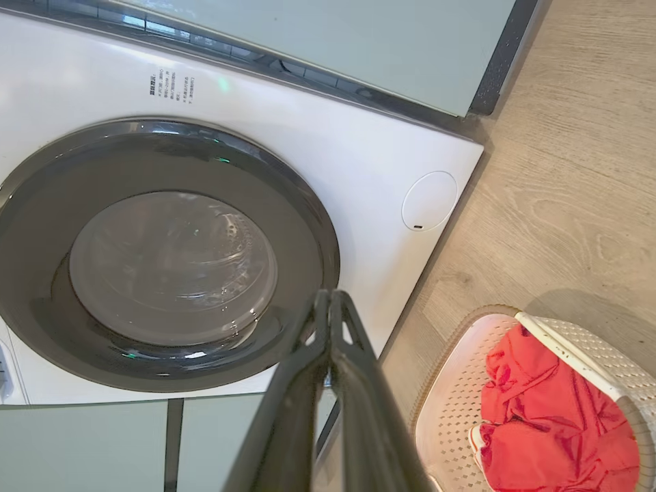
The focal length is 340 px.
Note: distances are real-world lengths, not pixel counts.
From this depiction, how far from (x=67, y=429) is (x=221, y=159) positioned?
63.2cm

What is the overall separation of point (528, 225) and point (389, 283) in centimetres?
26.5

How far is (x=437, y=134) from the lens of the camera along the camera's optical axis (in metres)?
0.530

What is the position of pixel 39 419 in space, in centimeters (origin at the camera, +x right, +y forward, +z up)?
(-53.3, 59.7, -32.2)

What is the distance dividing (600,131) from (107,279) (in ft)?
2.398

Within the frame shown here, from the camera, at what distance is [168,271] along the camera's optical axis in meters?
0.540

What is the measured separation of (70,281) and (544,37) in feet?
2.684

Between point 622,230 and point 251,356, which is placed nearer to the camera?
point 622,230

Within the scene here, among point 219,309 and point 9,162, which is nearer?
point 9,162

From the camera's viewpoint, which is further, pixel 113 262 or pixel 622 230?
pixel 113 262

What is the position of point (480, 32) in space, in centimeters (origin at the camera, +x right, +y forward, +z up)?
(22.3, 48.2, 31.2)

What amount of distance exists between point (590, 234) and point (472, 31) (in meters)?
0.327

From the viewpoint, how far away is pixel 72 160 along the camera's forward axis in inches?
14.77

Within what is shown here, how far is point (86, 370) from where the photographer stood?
0.535 m

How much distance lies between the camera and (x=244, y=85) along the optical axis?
414 mm

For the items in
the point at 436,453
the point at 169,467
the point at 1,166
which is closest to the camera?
the point at 1,166

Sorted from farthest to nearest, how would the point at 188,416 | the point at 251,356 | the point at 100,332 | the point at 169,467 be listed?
1. the point at 169,467
2. the point at 188,416
3. the point at 251,356
4. the point at 100,332

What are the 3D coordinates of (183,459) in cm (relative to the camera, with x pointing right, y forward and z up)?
(-34.7, 79.5, -51.2)

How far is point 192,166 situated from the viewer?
0.415 meters

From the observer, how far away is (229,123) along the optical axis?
42.8 centimetres

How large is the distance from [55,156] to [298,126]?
0.945 feet

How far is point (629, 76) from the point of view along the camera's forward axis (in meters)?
0.405

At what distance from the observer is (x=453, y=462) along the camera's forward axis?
482 mm
